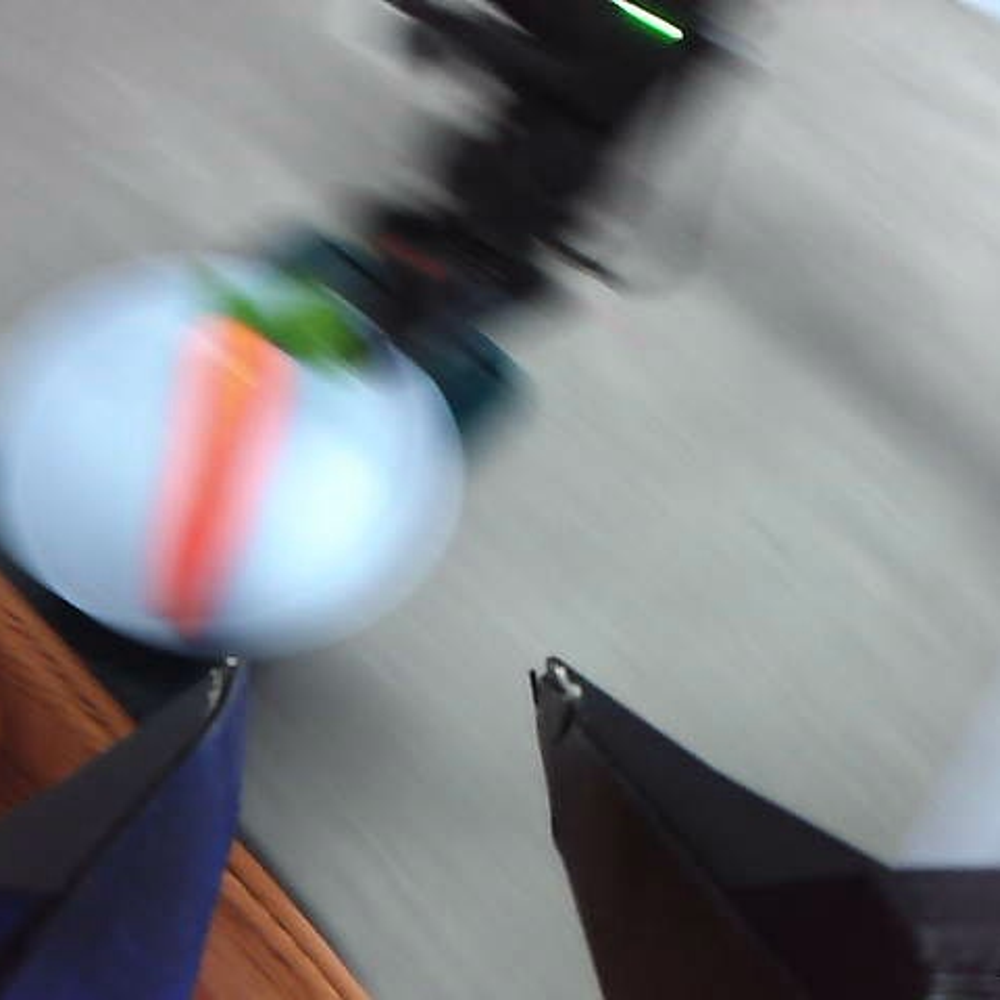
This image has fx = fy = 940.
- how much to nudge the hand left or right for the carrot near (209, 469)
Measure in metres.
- 0.09 m to the left
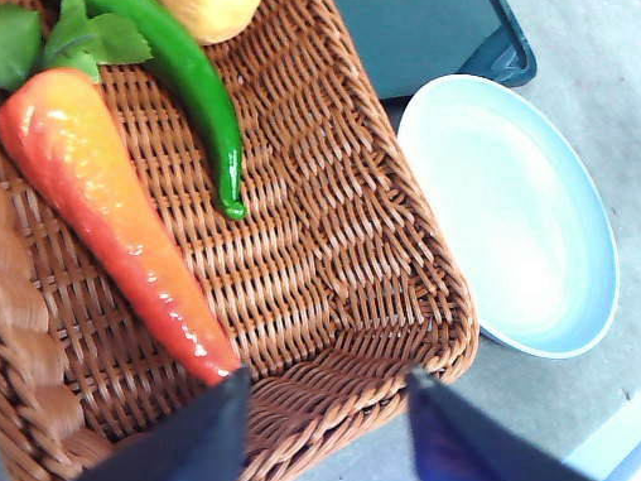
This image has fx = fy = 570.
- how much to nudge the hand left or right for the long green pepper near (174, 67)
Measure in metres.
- 0.07 m to the left
